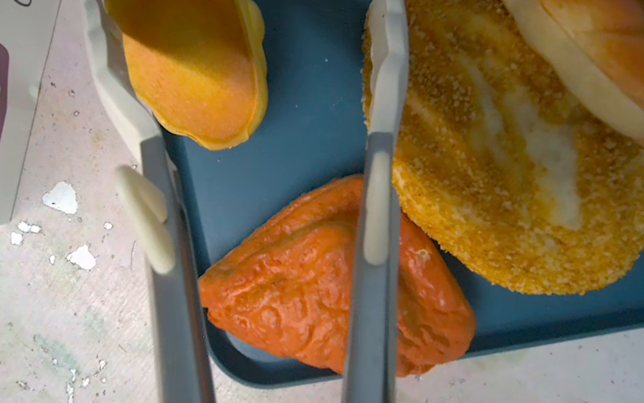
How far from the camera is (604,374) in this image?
10.46 inches

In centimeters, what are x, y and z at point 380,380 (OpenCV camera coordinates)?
(0.9, 2.8, 7.2)

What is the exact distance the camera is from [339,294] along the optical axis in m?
0.194

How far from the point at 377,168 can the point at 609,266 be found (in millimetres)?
172

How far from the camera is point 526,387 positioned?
263 millimetres

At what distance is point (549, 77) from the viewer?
17.8cm

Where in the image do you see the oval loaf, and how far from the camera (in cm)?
[516, 155], 17.8 cm

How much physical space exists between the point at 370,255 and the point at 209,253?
17.2 cm

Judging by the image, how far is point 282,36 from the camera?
0.735ft

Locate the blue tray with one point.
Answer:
(309, 128)

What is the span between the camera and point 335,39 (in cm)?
22.6

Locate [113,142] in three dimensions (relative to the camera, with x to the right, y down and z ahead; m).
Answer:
(-0.121, -0.031, 0.229)

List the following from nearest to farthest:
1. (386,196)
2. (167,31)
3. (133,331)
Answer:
(386,196) → (167,31) → (133,331)

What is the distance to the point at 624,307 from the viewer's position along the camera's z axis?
0.256 metres

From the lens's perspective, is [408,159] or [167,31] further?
[408,159]

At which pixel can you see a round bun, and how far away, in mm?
(187, 32), 167 mm

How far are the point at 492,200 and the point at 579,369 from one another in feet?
0.486

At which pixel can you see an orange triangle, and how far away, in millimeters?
(309, 296), 195 millimeters

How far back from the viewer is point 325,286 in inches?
7.61

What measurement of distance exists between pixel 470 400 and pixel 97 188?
251mm

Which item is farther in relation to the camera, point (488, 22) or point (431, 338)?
point (431, 338)
